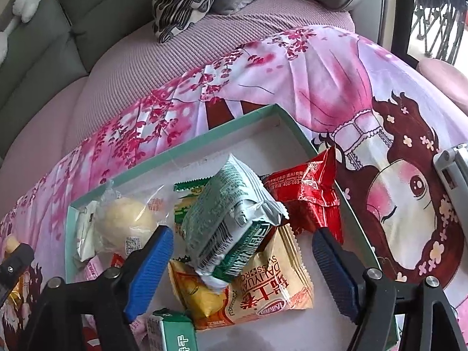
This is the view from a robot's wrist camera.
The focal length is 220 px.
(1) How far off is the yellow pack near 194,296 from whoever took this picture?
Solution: about 126 mm
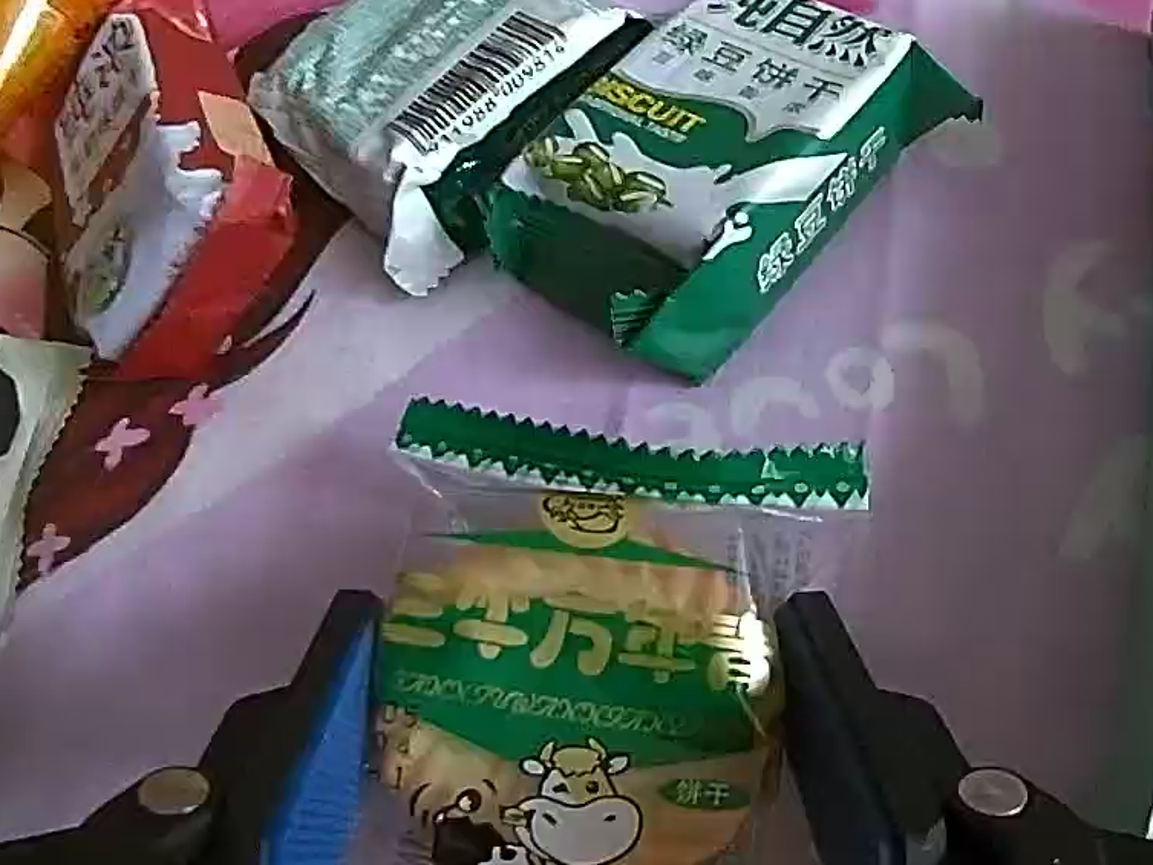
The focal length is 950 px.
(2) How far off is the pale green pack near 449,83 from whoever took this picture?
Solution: about 156 mm
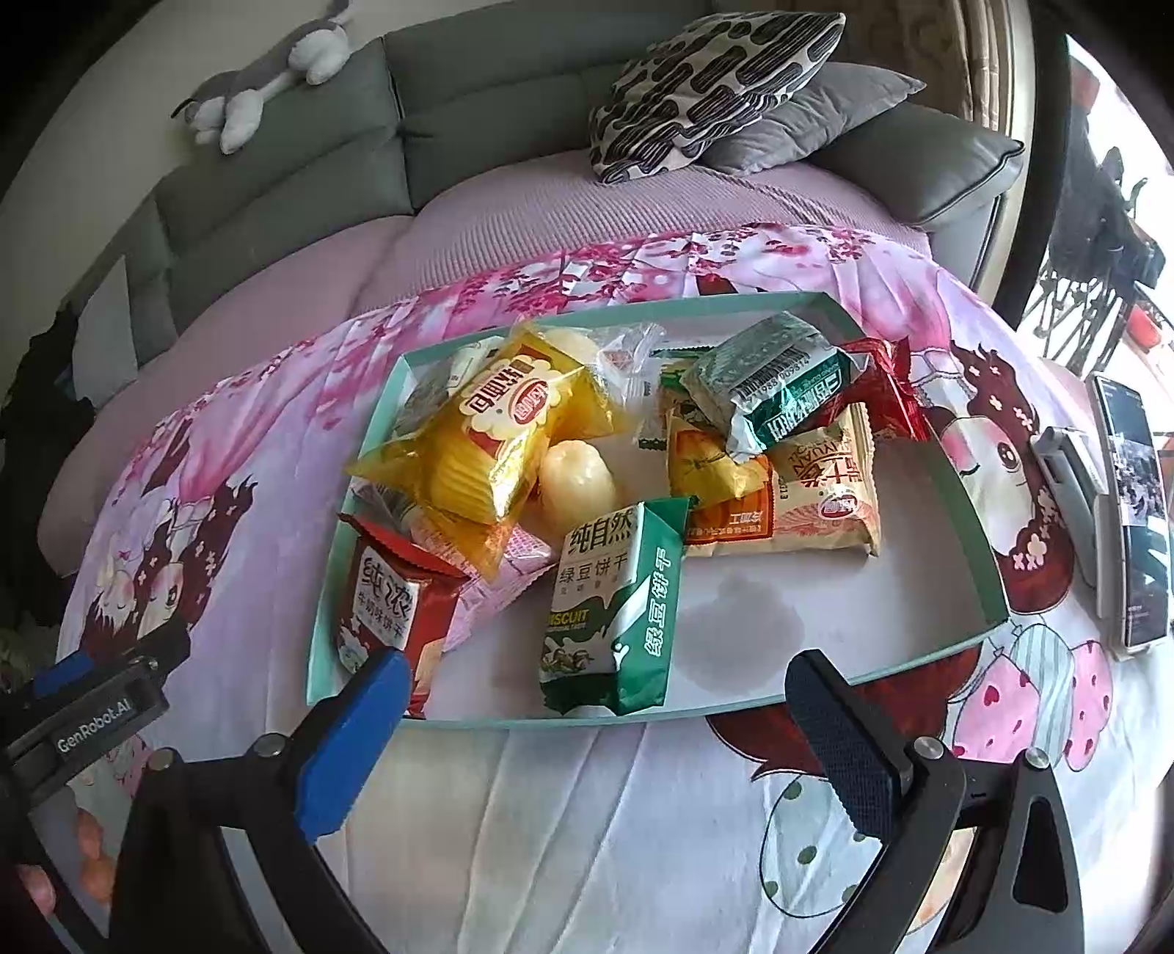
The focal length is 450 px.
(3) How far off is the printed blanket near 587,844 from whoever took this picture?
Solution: about 134 mm
